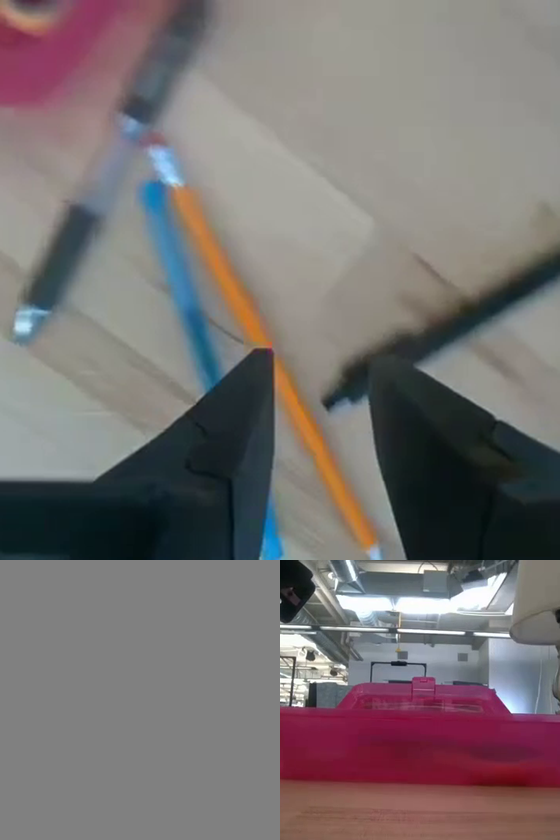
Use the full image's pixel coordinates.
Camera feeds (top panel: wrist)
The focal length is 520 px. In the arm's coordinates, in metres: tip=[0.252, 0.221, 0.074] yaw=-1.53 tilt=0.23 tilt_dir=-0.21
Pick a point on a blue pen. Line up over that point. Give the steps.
Blue pen: at (181, 295)
Spot straight below the gripper: (285, 303)
Gap right in the picture ≈ -0.040 m
Gap up in the picture ≈ 0.005 m
Picture right, in the arm's axes = (cos(yaw), sin(yaw)) = (cos(-1.53), sin(-1.53)) = (0.041, -0.999)
Picture up, in the arm's axes = (-sin(yaw), cos(yaw)) = (0.999, 0.041)
Move = gap right × picture right + gap up × picture up = -0.040 × (0.041, -0.999) + 0.005 × (0.999, 0.041) = (0.003, 0.040) m
New position = tip + move = (0.252, 0.221) + (0.003, 0.040) = (0.255, 0.261) m
Distance to move = √(0.003² + 0.040²) = 0.040 m
Lined up to begin with (within 0.02 m)? 0.040 ≥ 0.02, so no
